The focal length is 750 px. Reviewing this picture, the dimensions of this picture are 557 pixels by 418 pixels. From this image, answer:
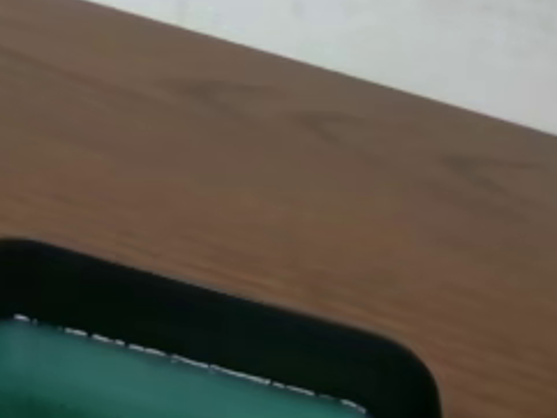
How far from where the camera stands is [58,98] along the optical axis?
452mm

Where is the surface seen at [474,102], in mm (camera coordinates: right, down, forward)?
(165, -90, 628)

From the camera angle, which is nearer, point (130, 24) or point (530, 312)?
point (530, 312)

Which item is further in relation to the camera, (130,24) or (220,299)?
(130,24)

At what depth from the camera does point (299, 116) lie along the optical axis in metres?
0.524

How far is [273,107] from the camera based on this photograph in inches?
20.56

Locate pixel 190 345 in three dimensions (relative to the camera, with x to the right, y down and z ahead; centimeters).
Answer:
(-3.6, 5.6, 31.4)

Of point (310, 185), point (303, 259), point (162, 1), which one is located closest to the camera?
point (303, 259)

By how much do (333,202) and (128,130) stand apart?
5.12 inches

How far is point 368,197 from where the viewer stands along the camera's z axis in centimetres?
46.5

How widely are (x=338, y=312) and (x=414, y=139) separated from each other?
0.701ft

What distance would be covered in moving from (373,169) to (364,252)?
9.2 cm

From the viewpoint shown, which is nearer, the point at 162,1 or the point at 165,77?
the point at 165,77

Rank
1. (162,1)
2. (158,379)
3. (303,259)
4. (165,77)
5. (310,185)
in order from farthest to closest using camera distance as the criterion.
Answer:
(162,1)
(165,77)
(310,185)
(303,259)
(158,379)

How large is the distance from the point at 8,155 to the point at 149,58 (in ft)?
0.549

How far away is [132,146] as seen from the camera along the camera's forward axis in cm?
43.5

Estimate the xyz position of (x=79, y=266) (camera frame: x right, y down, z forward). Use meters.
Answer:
(-0.082, 0.023, 0.310)

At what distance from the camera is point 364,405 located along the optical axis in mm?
321

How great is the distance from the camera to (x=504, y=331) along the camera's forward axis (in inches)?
15.76

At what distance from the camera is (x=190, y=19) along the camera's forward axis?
594 millimetres

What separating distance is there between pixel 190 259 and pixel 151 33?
0.839 feet

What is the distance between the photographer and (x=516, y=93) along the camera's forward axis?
2.040ft

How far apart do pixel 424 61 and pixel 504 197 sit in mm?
149
